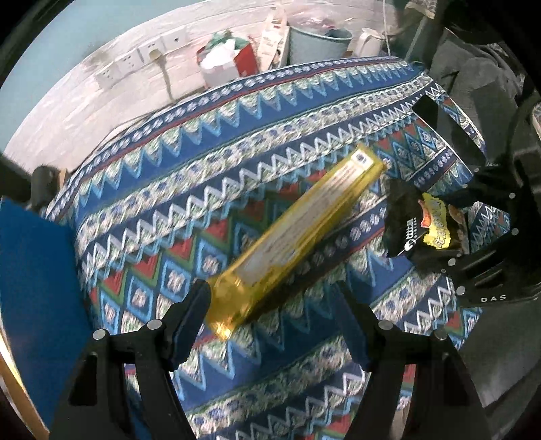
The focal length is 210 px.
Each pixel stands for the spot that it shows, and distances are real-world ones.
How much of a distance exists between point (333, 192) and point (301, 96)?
0.469 ft

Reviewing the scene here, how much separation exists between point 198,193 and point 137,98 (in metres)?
0.719

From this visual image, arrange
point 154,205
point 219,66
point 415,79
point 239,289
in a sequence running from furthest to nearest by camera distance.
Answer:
1. point 219,66
2. point 415,79
3. point 154,205
4. point 239,289

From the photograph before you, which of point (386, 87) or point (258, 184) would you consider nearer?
point (258, 184)

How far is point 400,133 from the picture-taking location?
0.713 feet

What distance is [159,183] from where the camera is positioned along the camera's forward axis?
0.585 ft

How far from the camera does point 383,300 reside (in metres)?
0.158

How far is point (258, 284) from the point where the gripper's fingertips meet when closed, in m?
0.010

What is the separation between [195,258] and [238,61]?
57.4 cm

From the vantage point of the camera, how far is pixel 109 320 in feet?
0.421

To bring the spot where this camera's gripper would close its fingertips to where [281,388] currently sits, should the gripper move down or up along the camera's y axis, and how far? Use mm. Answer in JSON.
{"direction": "down", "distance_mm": 95}

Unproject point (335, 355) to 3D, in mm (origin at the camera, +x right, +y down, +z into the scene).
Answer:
(54, 105, 141)

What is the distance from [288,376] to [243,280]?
0.090m

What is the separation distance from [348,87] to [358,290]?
25.4 centimetres

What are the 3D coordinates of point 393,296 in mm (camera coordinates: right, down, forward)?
(114, 63, 158)

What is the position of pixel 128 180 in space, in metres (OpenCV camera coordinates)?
(-0.145, -0.049, 0.174)

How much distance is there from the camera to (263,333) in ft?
0.489

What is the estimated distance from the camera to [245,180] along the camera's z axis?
0.188m

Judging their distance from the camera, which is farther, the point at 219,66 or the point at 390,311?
the point at 219,66

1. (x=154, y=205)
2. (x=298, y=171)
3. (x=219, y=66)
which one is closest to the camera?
(x=154, y=205)

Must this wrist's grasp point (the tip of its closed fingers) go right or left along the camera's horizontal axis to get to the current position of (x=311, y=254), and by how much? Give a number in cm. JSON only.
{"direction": "right", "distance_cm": 3.6}

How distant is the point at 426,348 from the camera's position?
54 mm

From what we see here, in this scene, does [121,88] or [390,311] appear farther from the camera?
[121,88]

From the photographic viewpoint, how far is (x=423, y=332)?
13.8cm

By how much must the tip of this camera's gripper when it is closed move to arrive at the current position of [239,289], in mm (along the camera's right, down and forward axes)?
(-20, 7, 6)

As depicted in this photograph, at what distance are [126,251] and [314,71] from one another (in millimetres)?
306

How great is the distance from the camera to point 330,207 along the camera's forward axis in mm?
151
